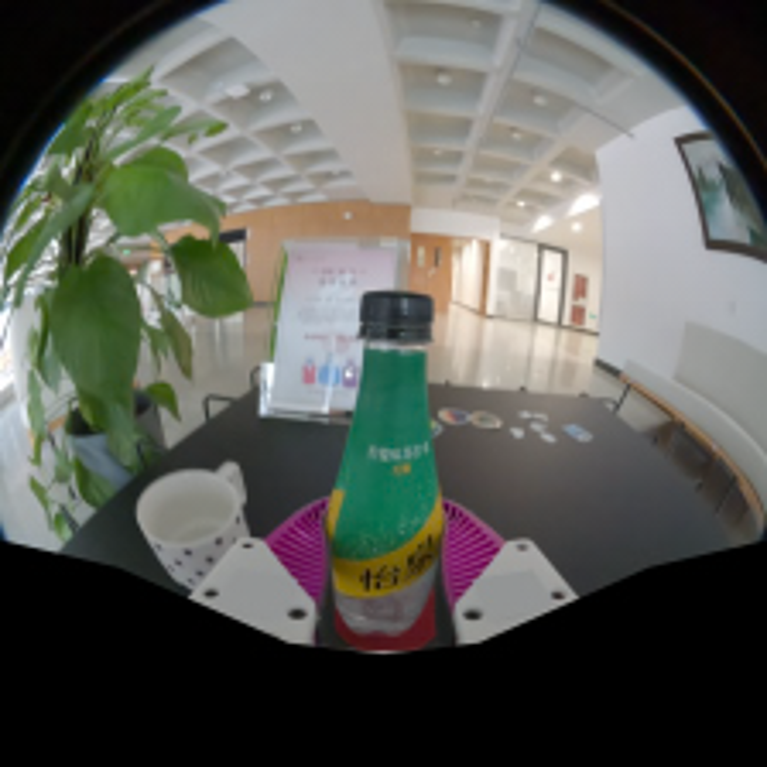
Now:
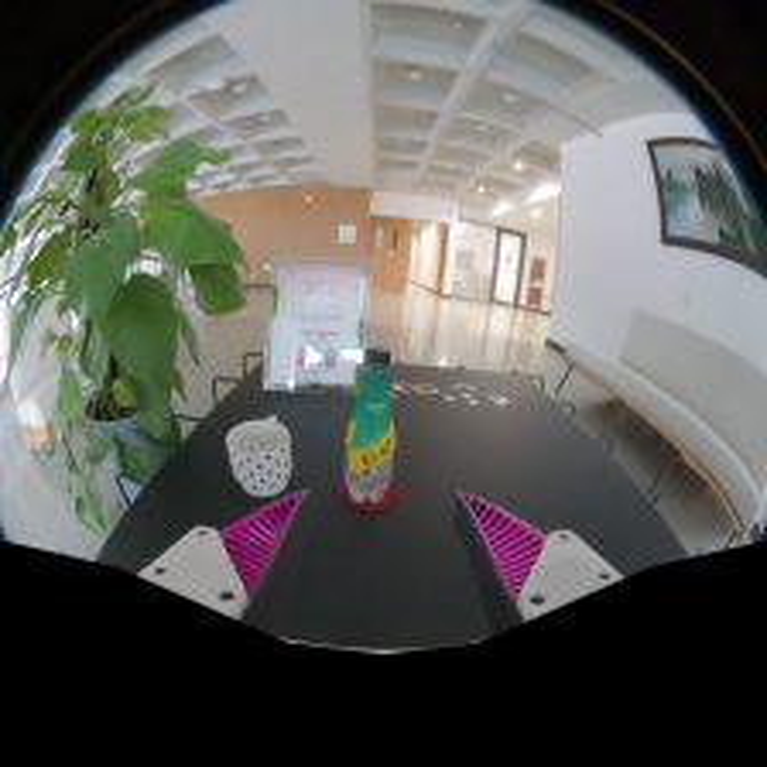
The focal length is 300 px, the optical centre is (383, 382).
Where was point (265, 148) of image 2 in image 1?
[299, 161]
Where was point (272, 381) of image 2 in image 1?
[271, 404]
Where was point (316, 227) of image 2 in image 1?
hidden
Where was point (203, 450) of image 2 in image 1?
hidden
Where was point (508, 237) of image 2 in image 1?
[549, 254]
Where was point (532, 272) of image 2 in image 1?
[574, 289]
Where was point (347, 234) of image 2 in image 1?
hidden
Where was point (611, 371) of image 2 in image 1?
[670, 391]
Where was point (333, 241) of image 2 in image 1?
hidden
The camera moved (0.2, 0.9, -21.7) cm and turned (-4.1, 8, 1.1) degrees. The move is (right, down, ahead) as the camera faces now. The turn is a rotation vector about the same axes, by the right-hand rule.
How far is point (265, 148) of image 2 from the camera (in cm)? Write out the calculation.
In image 1: (299, 161)
Lens distortion: too large to triangulate
Depth by eye: about 390.3 cm
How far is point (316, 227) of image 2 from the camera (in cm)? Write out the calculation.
In image 1: hidden, so can't triangulate
Depth by eye: about 684.8 cm
